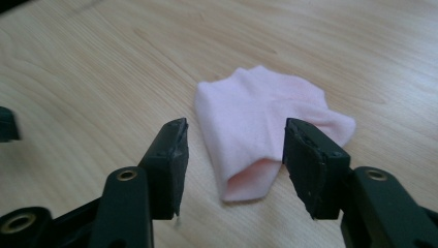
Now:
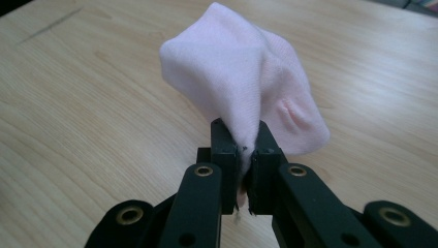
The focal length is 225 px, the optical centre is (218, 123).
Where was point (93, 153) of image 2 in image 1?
[126, 126]
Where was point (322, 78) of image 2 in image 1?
[373, 70]
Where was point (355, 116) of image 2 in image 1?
[410, 114]
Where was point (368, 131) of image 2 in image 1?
[425, 132]
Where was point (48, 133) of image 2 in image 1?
[84, 104]
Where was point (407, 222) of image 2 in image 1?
on the gripper
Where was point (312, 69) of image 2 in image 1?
[361, 60]
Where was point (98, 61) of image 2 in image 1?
[137, 38]
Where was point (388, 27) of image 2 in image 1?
out of view
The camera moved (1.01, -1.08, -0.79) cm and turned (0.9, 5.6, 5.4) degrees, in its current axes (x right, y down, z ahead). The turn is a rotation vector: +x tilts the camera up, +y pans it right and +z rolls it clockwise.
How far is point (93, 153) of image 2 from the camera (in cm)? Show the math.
In image 1: (126, 126)
Lens distortion: small
With the camera's turn undone = (126, 126) rotated by (-0.9, -5.6, -5.4) degrees = (100, 140)
Parallax in y = 140 − 153 = -13 px
Pixels from centre = 140 − 123 = 17 px
Depth = (focal length × move down − pixels from centre × move ahead) ÷ parallax = (225 × (-1.08) − 17 × (-0.79)) ÷ (-13) = (-243 − (-13.43)) ÷ (-13) = -229.57 ÷ (-13) = 17.7 cm
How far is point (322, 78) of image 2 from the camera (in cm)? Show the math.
In image 1: (373, 70)
Lens distortion: small
With the camera's turn undone = (373, 70) rotated by (-0.9, -5.6, -5.4) degrees = (337, 64)
Parallax in x = 337 − 322 = 15 px
Pixels from centre = 337 − 218 = 119 px
Depth = (focal length × move right − pixels from centre × move ahead) ÷ parallax = (225 × 1.01 − 119 × (-0.79)) ÷ 15 = (227.25 − (-94.01)) ÷ 15 = 321.26 ÷ 15 = 21.4 cm
